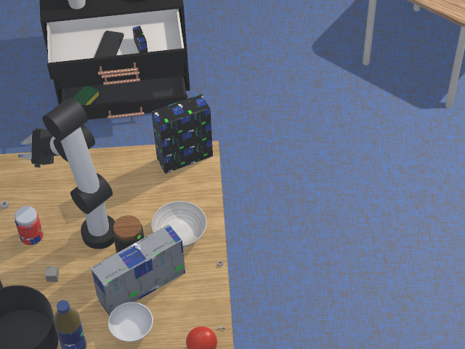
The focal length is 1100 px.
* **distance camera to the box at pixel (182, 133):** 301cm.
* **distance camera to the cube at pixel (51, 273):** 288cm.
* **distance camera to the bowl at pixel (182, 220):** 300cm.
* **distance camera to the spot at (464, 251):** 381cm.
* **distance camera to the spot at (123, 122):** 420cm.
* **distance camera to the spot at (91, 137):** 285cm.
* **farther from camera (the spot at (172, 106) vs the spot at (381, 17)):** The spot at (381, 17).
